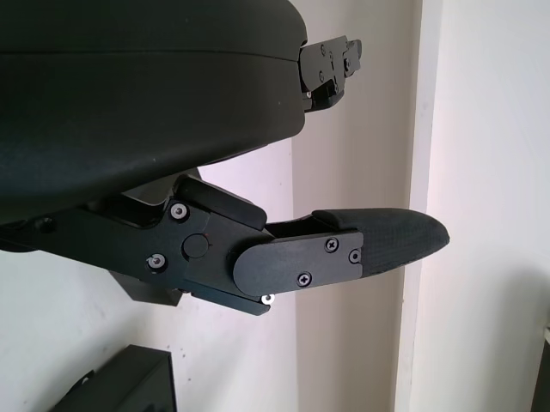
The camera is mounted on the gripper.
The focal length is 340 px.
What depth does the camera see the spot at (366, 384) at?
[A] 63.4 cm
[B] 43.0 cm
[A]
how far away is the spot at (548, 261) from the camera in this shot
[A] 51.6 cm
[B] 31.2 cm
[A]
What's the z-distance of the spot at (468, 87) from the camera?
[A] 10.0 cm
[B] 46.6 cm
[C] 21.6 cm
[B]
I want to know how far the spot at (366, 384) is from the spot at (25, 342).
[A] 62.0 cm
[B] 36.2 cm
[A]
